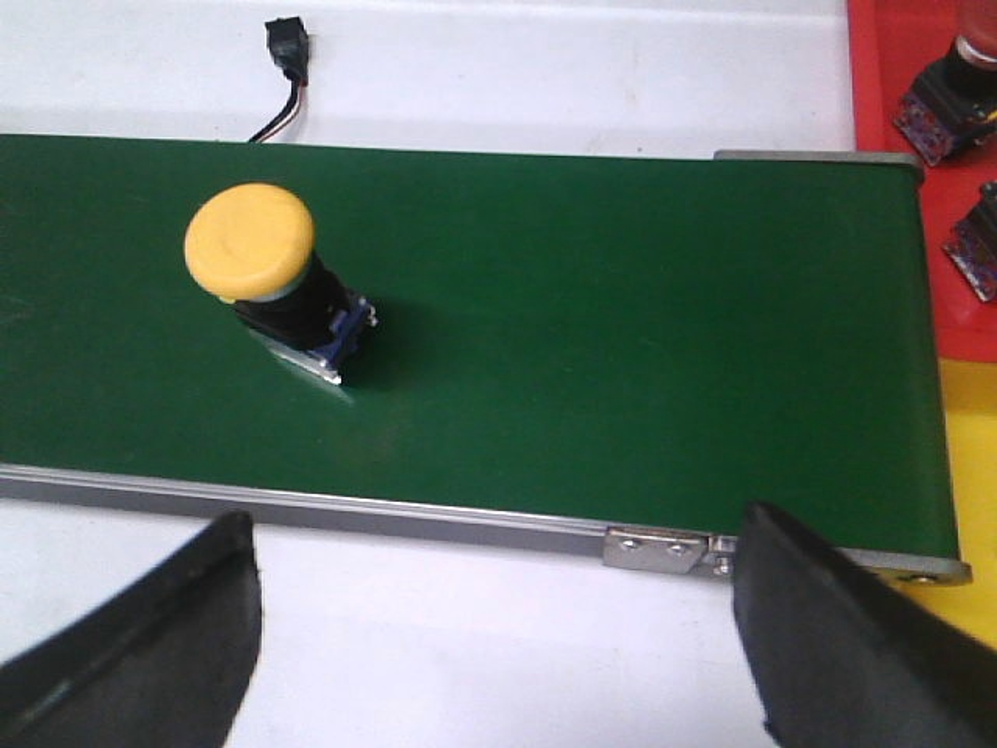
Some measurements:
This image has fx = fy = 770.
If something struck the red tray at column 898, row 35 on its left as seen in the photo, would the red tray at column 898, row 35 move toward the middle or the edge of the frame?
The edge.
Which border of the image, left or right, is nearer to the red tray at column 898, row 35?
Right.
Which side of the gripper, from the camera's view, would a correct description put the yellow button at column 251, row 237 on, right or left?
Left.
